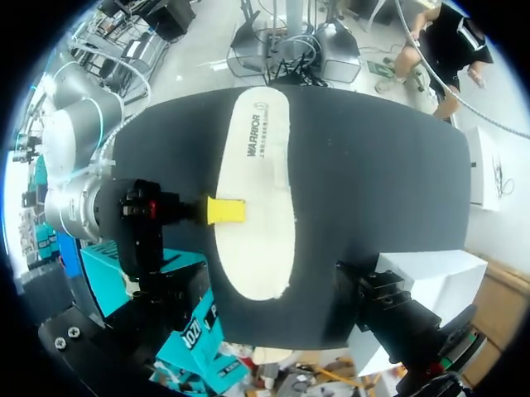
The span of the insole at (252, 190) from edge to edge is 7.7 cm.
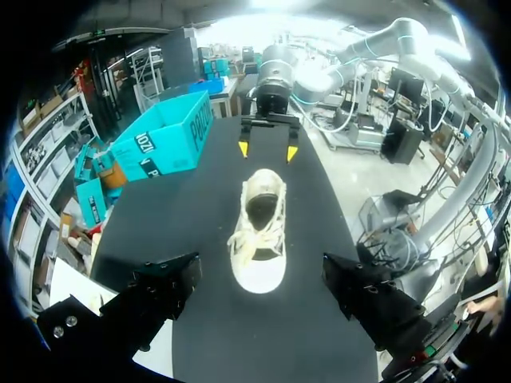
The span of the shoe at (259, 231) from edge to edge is 8.0 cm.
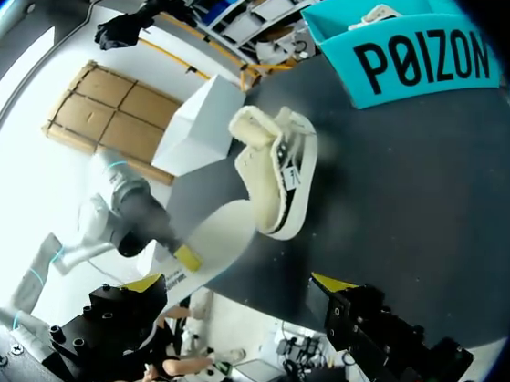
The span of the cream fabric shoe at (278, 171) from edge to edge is 13.2 cm.
